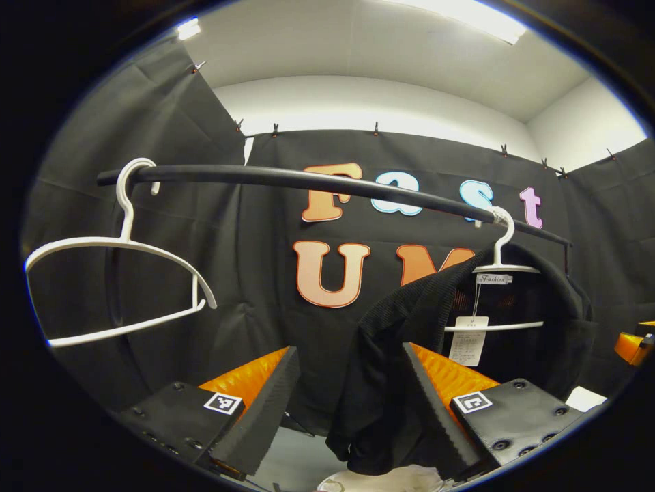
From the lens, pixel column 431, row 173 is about 99.4 centimeters away.
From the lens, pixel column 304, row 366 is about 98.9 centimeters away.
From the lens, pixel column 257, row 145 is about 118.9 centimeters away.
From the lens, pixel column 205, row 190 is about 84.1 centimeters away.
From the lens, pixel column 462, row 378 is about 7.4 centimeters away.
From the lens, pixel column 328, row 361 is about 96.7 centimeters away.
